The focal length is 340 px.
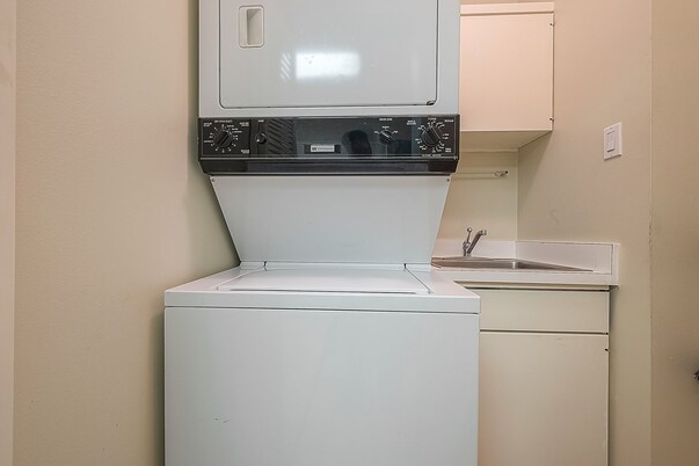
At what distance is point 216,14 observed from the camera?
1.07 metres

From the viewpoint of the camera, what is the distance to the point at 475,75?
164 centimetres

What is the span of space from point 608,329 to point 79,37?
66.3 inches

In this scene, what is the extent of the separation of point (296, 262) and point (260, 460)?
0.66 metres

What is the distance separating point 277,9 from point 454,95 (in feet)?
2.00

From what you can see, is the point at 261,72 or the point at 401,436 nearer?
the point at 401,436

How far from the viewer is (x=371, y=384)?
0.78 meters

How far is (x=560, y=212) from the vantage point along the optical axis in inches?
62.7

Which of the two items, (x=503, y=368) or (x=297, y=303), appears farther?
(x=503, y=368)

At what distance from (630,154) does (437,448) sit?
3.61 feet

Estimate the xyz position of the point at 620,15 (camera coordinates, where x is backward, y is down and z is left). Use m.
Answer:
(-1.20, -0.74, -0.93)

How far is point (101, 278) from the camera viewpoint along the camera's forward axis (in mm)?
664

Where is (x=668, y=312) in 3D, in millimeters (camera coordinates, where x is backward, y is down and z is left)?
(-1074, 242, -970)

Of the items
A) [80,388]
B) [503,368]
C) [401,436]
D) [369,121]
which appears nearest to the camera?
[80,388]

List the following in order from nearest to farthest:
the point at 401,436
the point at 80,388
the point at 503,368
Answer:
1. the point at 80,388
2. the point at 401,436
3. the point at 503,368

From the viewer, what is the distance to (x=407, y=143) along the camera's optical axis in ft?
3.42

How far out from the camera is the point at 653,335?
1.07 metres

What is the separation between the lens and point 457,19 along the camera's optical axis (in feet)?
3.44

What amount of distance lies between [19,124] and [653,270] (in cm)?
155

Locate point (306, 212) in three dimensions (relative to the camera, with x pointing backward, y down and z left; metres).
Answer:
(-1.21, -0.07, 0.15)

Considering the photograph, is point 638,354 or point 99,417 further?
point 638,354

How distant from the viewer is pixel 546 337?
4.10 feet

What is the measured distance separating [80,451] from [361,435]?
545mm
